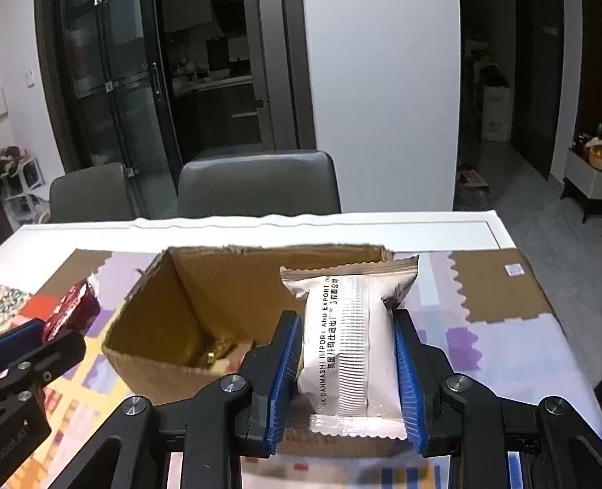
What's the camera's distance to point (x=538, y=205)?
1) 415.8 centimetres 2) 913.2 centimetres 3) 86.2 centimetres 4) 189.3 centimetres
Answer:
4)
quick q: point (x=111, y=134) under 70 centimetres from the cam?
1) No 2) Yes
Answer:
1)
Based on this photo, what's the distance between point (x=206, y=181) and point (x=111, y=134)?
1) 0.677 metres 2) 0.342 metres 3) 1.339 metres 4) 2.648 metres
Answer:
3)
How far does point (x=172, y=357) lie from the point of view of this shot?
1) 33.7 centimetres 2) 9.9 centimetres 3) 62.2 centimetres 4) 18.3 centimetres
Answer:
1)
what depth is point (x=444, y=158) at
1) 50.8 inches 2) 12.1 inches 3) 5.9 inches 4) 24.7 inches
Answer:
1)
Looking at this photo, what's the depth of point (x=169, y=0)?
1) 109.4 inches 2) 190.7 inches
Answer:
1)
